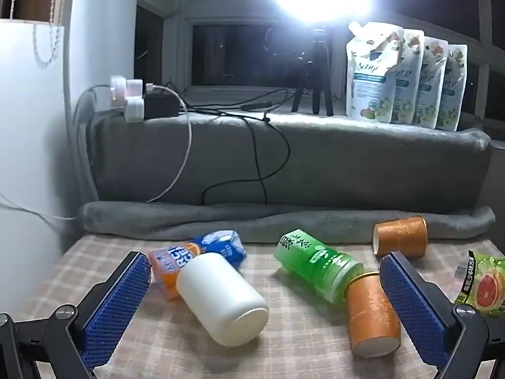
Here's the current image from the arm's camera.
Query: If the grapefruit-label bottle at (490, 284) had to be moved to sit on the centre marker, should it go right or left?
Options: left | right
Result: left
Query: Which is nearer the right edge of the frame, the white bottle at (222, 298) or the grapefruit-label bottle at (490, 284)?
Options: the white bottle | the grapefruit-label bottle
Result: the grapefruit-label bottle
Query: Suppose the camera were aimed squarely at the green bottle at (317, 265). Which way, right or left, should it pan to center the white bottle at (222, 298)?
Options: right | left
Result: left
